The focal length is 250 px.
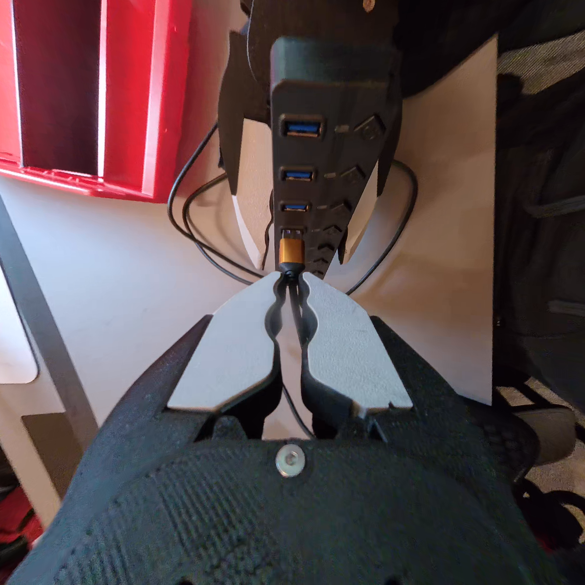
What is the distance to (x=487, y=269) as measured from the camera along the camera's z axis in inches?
10.38

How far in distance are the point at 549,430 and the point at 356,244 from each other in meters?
0.43

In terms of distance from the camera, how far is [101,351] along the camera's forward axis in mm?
349

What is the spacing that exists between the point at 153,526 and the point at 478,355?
0.35 m

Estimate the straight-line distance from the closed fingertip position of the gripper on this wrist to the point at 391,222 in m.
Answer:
0.17

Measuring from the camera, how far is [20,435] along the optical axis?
406 millimetres

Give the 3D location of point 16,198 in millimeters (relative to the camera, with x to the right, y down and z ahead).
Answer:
(-344, -117, 306)

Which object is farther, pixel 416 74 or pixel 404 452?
pixel 416 74

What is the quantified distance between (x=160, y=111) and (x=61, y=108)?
0.10 meters

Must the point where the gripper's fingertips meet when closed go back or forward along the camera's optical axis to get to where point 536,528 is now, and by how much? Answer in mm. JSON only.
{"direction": "forward", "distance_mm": 435}

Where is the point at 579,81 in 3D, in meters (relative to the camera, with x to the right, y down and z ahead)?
(0.273, -0.200, 0.233)

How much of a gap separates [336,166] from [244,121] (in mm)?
62

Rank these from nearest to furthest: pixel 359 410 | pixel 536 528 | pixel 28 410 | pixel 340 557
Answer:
pixel 340 557 → pixel 359 410 → pixel 28 410 → pixel 536 528

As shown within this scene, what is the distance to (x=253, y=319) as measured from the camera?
0.306 feet

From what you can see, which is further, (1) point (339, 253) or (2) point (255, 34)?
(1) point (339, 253)

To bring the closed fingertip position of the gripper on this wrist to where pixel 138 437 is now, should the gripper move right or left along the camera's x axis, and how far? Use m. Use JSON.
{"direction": "left", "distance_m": 0.035}

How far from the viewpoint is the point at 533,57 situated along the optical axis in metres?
0.81

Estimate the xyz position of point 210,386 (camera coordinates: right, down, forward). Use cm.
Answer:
(-2.3, 2.6, 6.9)

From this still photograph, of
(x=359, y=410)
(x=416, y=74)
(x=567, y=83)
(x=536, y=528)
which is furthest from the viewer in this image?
(x=536, y=528)

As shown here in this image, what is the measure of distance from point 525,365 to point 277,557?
0.43 m

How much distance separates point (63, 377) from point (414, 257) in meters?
0.51

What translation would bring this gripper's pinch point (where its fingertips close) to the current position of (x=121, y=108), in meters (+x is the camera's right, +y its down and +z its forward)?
(-0.185, -0.189, 0.121)

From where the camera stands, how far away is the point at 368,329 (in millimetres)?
89

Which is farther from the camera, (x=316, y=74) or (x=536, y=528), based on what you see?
(x=536, y=528)

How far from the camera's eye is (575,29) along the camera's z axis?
24.8cm

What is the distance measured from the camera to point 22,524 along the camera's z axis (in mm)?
1243

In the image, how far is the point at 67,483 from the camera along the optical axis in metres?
0.42
